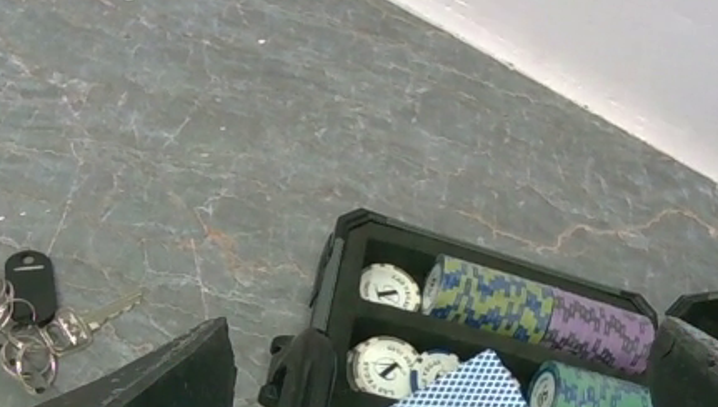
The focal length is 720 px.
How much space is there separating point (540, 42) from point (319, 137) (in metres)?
0.239

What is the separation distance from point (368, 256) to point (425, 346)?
2.40 inches

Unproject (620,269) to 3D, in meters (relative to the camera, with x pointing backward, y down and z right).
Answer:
(-0.515, 0.049, 0.195)

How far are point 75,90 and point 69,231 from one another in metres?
0.110

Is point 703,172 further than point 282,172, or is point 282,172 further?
point 703,172

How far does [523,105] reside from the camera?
0.600m

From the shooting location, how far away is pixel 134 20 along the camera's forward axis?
54.3cm

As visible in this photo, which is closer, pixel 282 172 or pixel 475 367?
pixel 475 367

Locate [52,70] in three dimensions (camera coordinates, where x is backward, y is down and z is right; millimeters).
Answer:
(-496, -84, -195)

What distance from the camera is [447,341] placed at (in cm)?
37.9

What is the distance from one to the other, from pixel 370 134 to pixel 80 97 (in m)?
0.191

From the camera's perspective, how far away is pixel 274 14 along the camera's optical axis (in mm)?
586

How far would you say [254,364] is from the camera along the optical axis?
1.323 ft

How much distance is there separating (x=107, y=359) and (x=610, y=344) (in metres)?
0.271

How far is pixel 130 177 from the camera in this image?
0.459 m

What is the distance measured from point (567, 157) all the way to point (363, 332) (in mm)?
281

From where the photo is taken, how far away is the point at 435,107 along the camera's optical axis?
57.1 cm

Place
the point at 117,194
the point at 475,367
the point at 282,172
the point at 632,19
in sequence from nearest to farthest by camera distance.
1. the point at 475,367
2. the point at 117,194
3. the point at 282,172
4. the point at 632,19

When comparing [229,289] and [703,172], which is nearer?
[229,289]

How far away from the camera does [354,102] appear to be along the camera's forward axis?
1.807 ft

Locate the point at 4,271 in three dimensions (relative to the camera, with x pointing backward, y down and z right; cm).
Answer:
(-40.4, 3.7, -18.6)

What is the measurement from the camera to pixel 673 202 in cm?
57.6

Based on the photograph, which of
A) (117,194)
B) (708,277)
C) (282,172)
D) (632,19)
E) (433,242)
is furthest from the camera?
(632,19)
